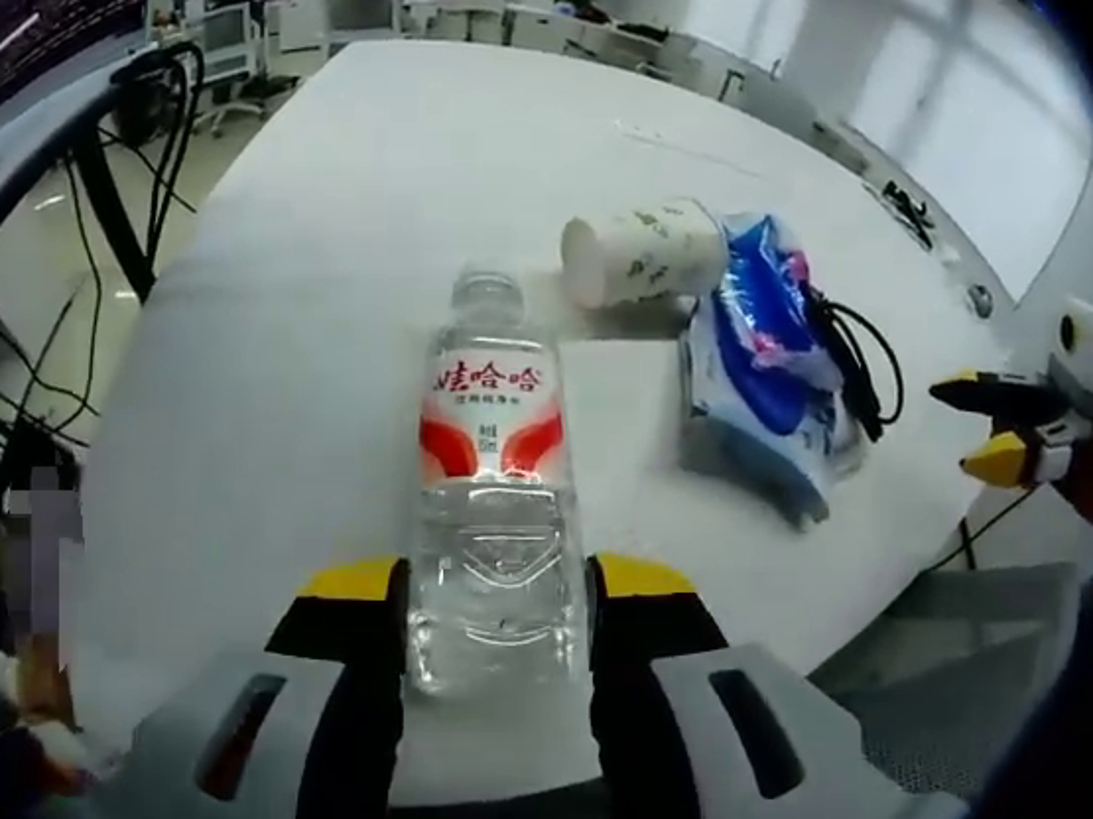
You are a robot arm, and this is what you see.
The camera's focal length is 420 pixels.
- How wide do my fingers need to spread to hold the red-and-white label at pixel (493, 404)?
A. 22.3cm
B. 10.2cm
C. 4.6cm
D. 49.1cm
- C
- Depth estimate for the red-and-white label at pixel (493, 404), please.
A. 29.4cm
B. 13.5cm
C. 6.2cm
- B
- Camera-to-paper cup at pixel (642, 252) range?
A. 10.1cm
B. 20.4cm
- B
